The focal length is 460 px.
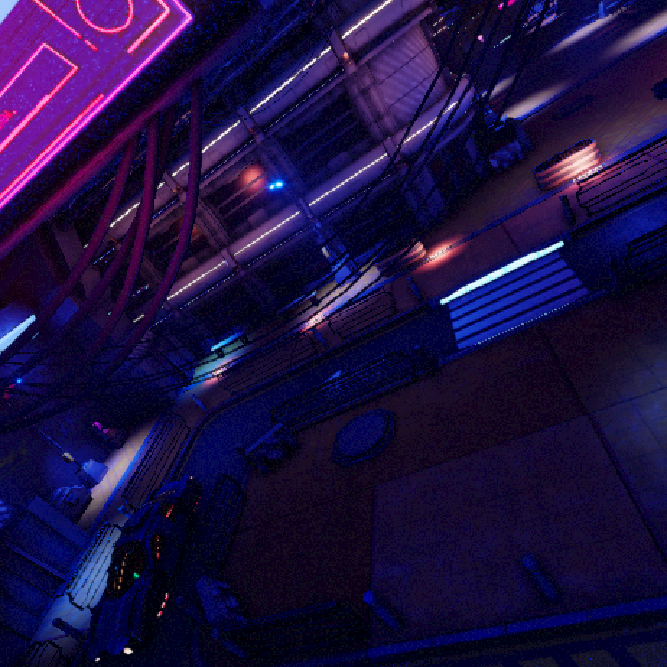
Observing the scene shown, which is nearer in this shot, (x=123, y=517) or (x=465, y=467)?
(x=465, y=467)

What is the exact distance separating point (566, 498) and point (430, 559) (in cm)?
275

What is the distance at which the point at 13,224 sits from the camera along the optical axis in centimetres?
473

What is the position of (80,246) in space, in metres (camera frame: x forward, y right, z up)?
(23.99, -13.13, 4.39)

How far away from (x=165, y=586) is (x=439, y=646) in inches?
313

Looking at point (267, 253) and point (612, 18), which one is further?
point (612, 18)

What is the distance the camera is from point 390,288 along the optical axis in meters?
20.7

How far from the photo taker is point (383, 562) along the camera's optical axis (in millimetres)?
9230

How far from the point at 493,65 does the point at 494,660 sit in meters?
59.5

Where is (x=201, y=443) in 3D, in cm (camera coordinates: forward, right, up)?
(1935, -572, -483)

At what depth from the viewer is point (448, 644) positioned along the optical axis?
725cm

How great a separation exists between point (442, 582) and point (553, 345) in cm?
657

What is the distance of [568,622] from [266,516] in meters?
8.11

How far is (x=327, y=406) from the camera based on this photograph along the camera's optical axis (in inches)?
629

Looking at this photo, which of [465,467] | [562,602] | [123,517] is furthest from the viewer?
[123,517]

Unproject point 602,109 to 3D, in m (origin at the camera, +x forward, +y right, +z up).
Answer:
(23.33, 12.62, 10.40)

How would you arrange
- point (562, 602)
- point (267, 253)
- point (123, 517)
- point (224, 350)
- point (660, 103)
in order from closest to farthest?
point (562, 602)
point (123, 517)
point (660, 103)
point (267, 253)
point (224, 350)

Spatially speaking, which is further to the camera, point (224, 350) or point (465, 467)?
point (224, 350)

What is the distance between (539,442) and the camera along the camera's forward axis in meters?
9.59

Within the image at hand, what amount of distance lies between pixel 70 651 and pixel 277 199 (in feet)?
67.4

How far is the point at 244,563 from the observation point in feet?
37.7

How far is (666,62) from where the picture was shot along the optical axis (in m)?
23.4

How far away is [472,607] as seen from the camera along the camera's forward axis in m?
7.53
